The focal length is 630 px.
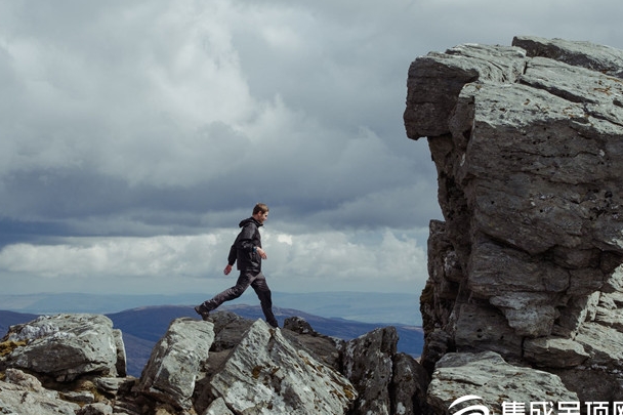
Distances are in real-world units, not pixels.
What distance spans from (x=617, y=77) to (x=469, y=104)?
44.1ft

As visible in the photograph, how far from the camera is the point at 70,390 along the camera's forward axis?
2612 cm

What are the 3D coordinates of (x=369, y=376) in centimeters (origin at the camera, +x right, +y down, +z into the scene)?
(250, 731, 2731)

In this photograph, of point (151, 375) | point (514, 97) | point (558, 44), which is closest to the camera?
point (151, 375)

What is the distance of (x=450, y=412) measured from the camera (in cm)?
2321

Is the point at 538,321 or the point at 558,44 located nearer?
the point at 538,321

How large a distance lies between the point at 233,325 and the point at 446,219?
42.2 ft

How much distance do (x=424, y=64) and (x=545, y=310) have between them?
541 inches

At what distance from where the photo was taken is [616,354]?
28577 millimetres

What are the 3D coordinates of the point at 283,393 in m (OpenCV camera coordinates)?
(-1.12, 7.41, 25.02)

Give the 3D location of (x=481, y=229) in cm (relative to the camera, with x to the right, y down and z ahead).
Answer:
(773, 99, 2906)

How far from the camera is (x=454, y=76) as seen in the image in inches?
1293

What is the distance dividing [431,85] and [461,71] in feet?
5.36

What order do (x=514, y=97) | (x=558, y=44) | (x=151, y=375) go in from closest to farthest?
(x=151, y=375) < (x=514, y=97) < (x=558, y=44)

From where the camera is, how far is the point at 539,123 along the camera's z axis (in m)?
28.1

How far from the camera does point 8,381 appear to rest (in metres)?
25.1

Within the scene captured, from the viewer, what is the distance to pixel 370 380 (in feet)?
88.9

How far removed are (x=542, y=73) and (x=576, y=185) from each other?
8.49 meters

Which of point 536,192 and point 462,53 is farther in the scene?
point 462,53

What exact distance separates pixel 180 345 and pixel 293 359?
4.72m

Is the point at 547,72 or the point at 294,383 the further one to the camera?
the point at 547,72

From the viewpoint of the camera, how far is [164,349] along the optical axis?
25.8 metres

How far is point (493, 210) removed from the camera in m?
28.5
